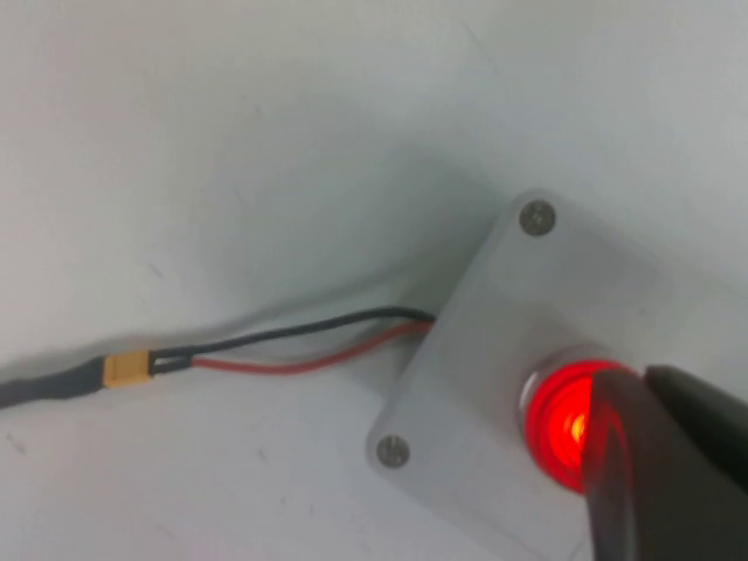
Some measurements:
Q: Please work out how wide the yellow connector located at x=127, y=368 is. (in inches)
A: about 0.4 in
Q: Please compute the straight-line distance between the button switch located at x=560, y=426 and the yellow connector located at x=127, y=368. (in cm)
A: about 15.2 cm
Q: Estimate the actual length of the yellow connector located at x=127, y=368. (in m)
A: about 0.015 m
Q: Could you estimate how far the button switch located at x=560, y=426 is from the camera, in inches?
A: about 5.3 in
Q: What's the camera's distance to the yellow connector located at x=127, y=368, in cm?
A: about 23.4 cm
